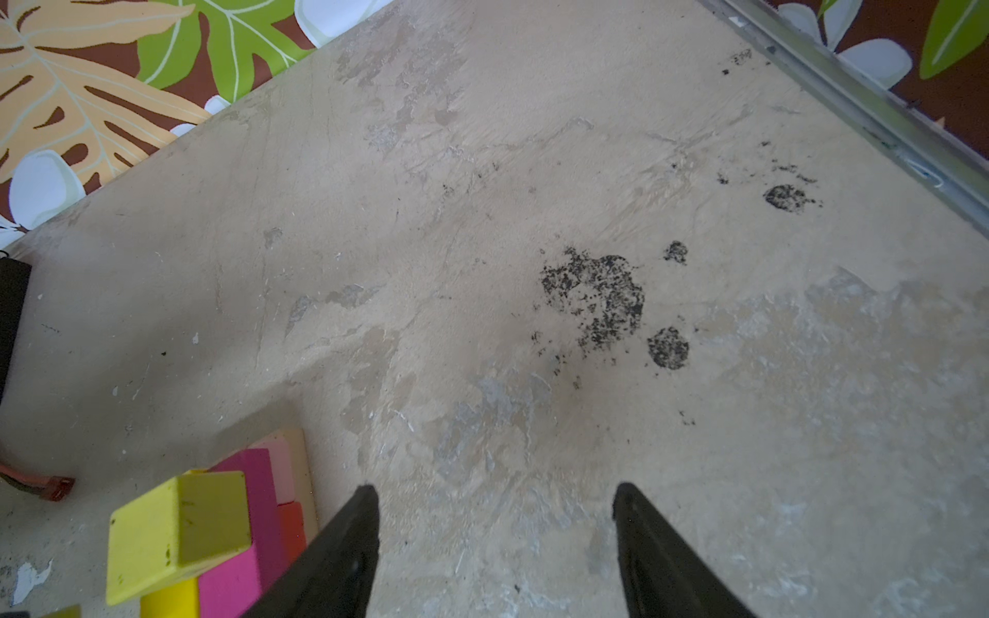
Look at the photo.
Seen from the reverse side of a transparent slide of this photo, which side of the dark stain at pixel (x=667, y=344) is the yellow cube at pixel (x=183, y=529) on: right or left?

Right.

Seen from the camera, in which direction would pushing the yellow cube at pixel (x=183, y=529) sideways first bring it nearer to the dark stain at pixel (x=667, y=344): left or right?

Right.

